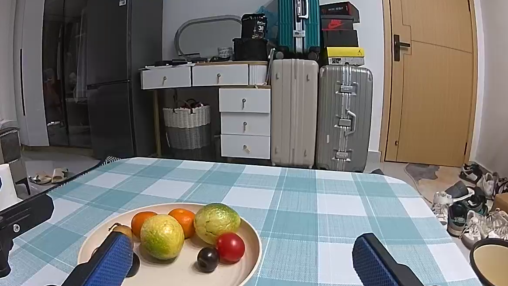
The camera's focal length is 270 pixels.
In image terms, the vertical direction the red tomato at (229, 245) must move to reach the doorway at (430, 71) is up.
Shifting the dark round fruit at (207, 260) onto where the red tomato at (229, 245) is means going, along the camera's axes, 0.8 inches to the right, 0.5 inches up and 0.7 inches forward.
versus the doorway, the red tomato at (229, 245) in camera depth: closer
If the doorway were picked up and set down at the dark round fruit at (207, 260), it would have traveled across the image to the left.
